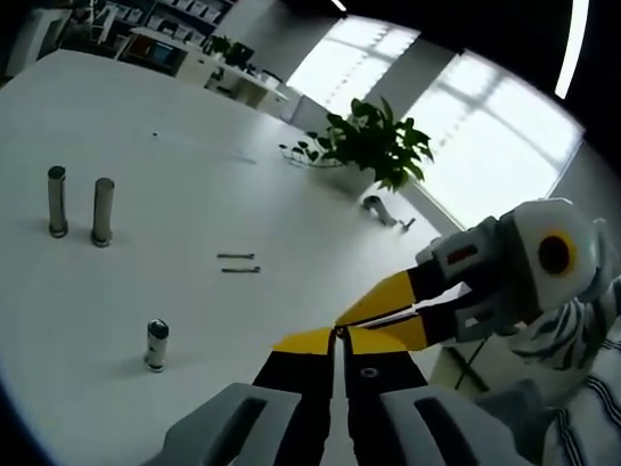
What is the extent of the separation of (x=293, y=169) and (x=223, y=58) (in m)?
3.100

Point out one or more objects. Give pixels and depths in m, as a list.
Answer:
- plant [370,144]: 0.761 m

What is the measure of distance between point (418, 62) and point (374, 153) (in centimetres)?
253.3

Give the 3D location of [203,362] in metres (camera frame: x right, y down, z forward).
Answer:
(-0.092, 0.108, 0.166)

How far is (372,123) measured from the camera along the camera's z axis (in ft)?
2.497

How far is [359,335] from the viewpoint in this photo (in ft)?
0.321

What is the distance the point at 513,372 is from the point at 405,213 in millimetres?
2100

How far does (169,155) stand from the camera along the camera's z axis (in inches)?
13.59

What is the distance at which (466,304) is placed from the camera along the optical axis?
12.3cm

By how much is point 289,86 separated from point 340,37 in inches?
49.25

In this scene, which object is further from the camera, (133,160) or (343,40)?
(343,40)

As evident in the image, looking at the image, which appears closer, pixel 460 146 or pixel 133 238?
pixel 133 238

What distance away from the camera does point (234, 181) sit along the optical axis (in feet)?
1.380

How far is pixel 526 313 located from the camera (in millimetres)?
108

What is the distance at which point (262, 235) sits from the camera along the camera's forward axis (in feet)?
1.166

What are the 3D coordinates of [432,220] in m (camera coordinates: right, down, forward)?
(1.176, -0.115, 2.124)

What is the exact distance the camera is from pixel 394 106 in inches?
93.98

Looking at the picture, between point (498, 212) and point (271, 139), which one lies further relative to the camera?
point (498, 212)
